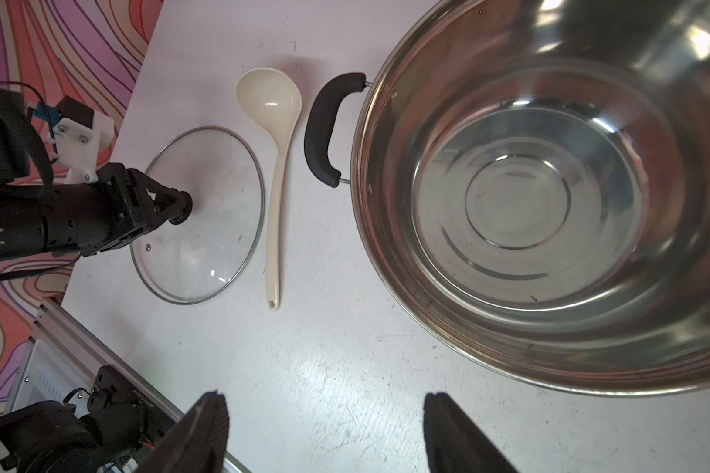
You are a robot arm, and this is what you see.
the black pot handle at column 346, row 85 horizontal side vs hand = right
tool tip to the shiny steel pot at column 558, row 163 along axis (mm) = 216
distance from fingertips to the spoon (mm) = 404
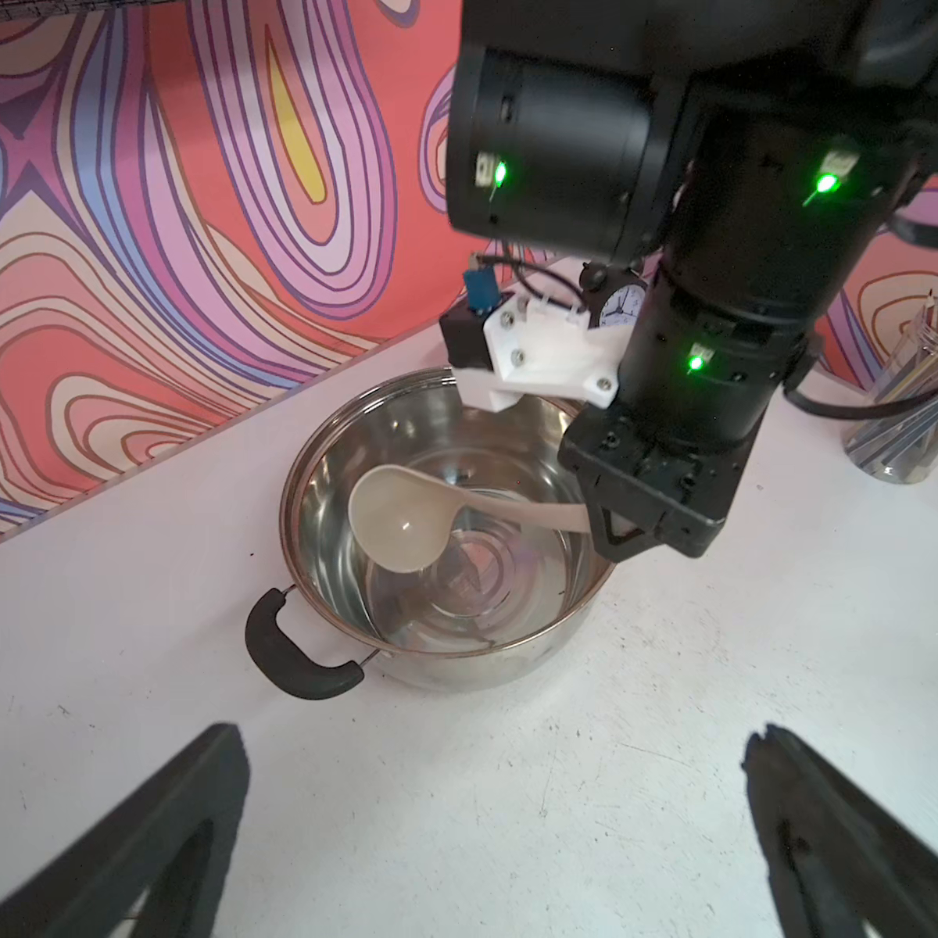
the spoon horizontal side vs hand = left
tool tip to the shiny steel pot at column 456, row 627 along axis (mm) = 274
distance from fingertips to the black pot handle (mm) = 235
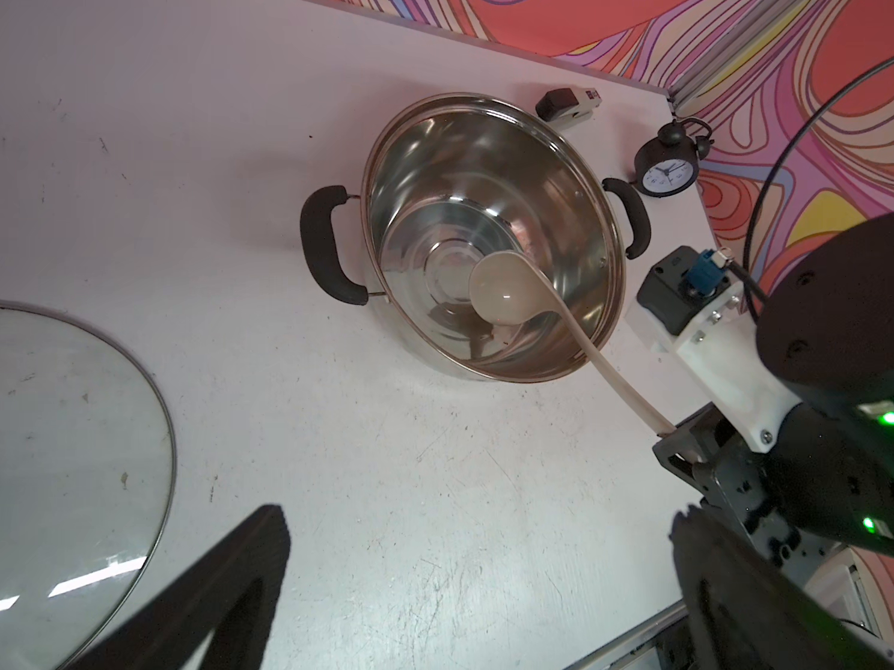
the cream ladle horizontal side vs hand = right
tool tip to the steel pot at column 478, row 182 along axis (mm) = 396
